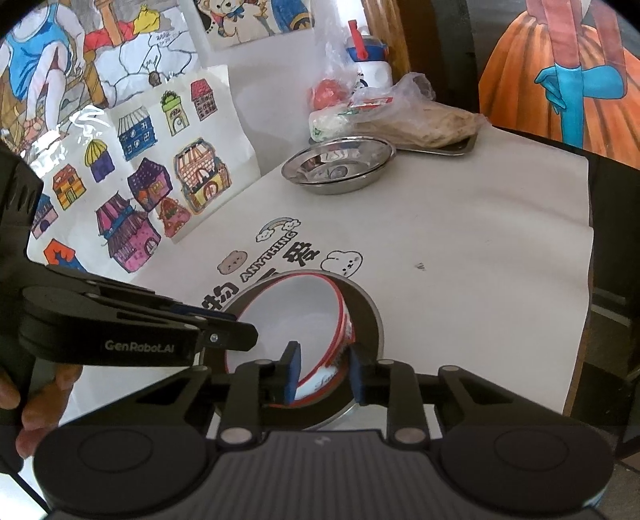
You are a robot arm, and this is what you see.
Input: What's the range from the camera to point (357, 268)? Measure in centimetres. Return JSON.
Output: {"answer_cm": 29.3}
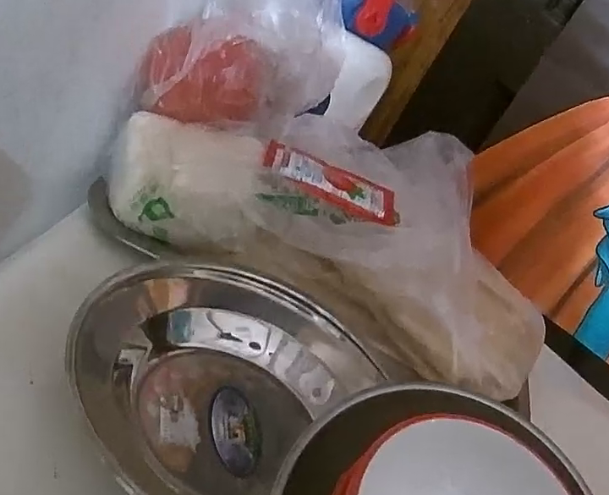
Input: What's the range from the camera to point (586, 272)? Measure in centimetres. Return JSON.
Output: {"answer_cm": 76.5}
